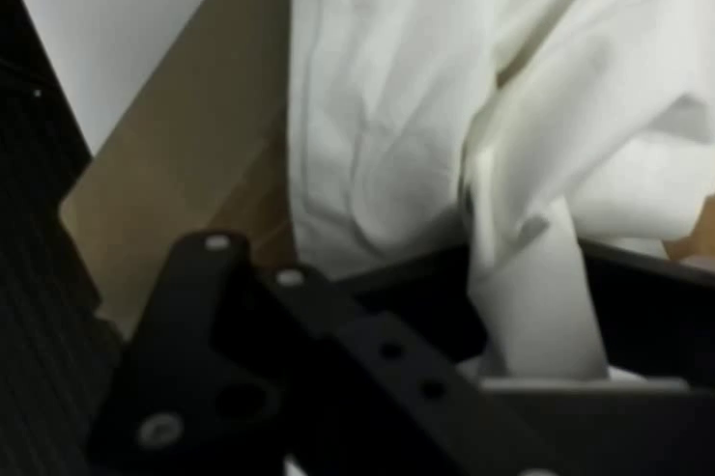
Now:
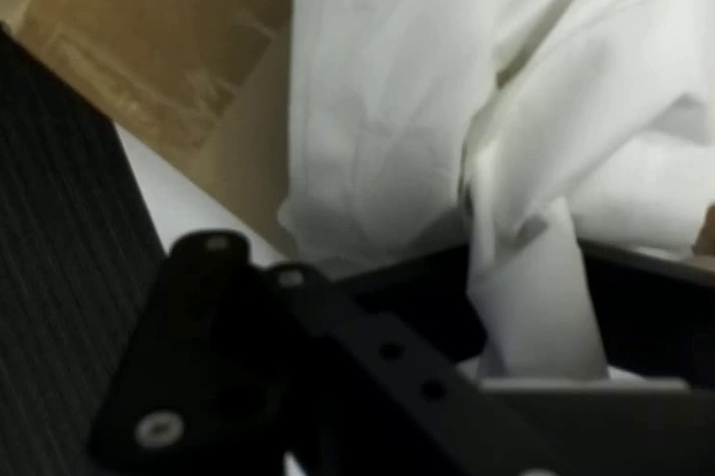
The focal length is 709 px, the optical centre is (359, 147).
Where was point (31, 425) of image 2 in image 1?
out of view
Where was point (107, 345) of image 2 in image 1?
[56, 461]
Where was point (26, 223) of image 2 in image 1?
out of view
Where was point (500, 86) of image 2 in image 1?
moved
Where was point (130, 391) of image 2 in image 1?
on the gripper
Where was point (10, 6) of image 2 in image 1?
[118, 317]
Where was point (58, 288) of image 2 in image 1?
[1, 402]
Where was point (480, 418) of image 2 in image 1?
on the gripper
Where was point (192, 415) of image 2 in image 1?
on the gripper
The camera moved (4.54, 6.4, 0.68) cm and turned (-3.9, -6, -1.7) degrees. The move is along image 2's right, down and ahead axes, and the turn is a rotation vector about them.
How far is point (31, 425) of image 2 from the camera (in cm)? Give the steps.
Match in image 1: out of view, so can't triangulate
Depth by eye ≈ 106.3 cm
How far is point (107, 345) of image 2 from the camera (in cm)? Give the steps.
Match in image 1: (56, 461)
Lens distortion: small
Without the rotation = (56, 461) rotated by (3.9, 6, 1.7) degrees = (139, 387)
Parallax in y = 387 - 345 = 42 px
Pixels from centre = 387 - 147 = 240 px
Depth = (focal length × move down - pixels from centre × move ahead) / parallax = (709 × 6.4 - 240 × 0.68) / 42 = (4537.6 - 163.2) / 42 = 4374.4 / 42 = 104.2 cm
